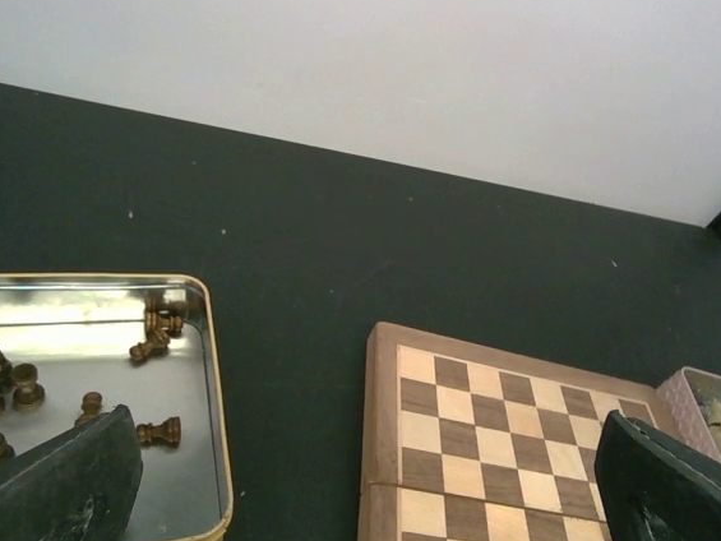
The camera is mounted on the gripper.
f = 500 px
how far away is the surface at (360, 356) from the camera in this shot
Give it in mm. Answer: 431
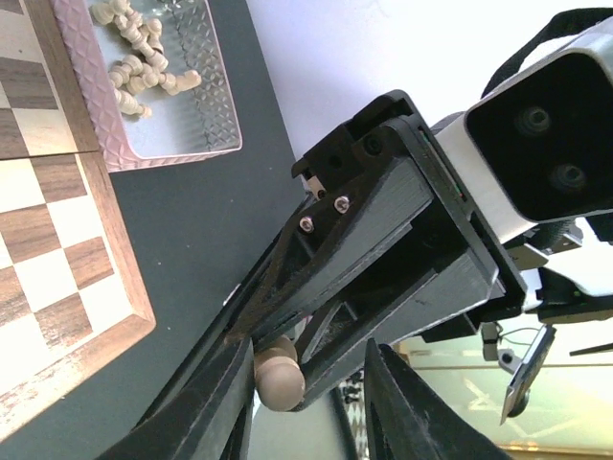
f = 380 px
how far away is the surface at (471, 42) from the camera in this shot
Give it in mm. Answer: 583
